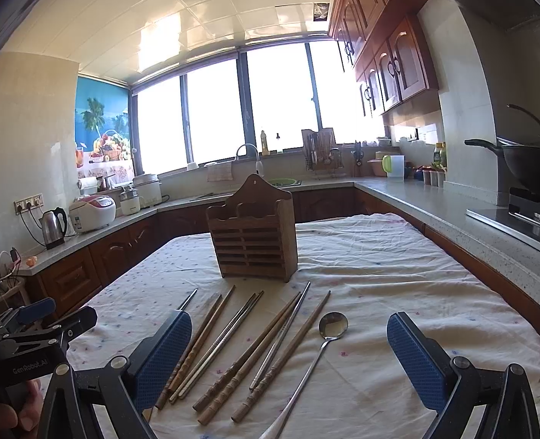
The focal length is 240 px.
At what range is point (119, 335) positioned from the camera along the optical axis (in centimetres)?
27.8

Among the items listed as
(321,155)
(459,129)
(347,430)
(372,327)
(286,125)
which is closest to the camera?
(347,430)

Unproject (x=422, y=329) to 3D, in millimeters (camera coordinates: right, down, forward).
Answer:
(170, 120, 202)

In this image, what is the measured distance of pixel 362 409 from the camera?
0.136 m

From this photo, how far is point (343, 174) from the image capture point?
71.11 inches

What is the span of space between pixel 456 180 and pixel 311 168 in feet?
3.848

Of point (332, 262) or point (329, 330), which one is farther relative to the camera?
point (332, 262)

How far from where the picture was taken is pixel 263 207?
445 millimetres

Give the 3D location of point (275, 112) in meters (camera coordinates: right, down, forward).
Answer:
(0.036, -1.032, 2.100)

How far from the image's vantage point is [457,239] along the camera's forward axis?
0.357 m

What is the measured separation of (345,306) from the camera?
0.964 ft

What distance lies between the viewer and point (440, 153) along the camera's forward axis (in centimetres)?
102.4

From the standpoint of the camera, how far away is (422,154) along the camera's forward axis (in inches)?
53.96

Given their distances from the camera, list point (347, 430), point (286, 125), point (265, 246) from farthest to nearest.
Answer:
1. point (286, 125)
2. point (265, 246)
3. point (347, 430)

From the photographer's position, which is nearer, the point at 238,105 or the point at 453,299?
the point at 453,299

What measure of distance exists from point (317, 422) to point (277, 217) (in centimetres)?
29.1

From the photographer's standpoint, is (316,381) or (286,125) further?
(286,125)

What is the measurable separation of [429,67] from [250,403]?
121.7cm

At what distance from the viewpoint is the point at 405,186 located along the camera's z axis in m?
1.029

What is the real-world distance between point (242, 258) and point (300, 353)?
0.743 feet

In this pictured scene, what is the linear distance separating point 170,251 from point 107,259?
776mm

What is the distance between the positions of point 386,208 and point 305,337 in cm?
73.9

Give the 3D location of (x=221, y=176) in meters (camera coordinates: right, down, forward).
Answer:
(-0.436, -0.396, 2.085)
